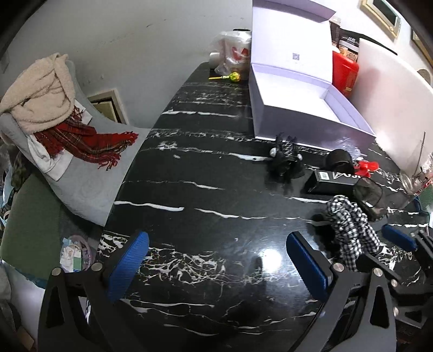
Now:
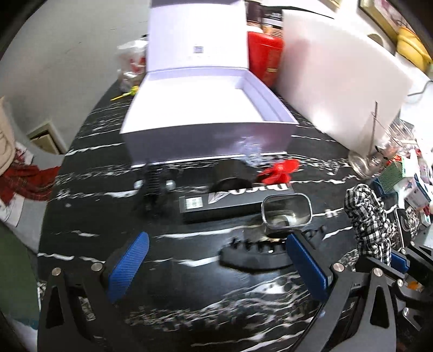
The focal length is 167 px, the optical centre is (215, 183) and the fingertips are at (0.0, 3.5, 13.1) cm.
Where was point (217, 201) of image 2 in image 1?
[337, 178]
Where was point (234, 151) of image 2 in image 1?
[334, 147]
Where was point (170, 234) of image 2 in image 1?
[297, 198]
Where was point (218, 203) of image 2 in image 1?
[338, 180]
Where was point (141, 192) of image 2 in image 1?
[277, 158]
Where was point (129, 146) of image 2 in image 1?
[258, 119]
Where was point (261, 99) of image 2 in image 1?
[344, 111]
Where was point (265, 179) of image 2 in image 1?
[357, 172]
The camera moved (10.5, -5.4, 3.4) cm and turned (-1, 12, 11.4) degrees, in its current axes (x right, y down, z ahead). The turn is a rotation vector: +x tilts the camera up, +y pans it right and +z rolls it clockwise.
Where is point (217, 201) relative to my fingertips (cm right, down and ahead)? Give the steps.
Match in image 1: (337, 178)
Lens distortion: too large to triangulate
Depth by eye: about 15.3 cm
Right of the camera = (x - centre x) * depth / focal length = (217 - 215) * 15.3 / 167 = 0.2 cm
Down from the camera = (y - centre y) * depth / focal length = (201 - 183) * 15.3 / 167 = 1.6 cm
From the fingertips = (right, down, depth) - fingertips = (0.2, 1.6, 15.3) - (0.0, 3.5, 13.1) = (0.2, -1.9, 2.2) cm
Is that point where the fingertips would close? no
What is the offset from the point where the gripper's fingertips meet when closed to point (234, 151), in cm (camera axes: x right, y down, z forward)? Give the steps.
Match in image 1: (334, 147)
Lens distortion: too large to triangulate
Depth by eye: about 22.0 cm
Right of the camera = (x - centre x) * depth / focal length = (234 - 215) * 22.0 / 167 = 2.5 cm
Down from the camera = (y - centre y) * depth / focal length = (151 - 183) * 22.0 / 167 = -4.2 cm
From the fingertips = (right, down, depth) - fingertips = (2.5, -4.2, 22.0) - (0.0, 3.5, 13.1) = (2.5, -7.7, 8.9) cm
Is that point where the fingertips would close? no
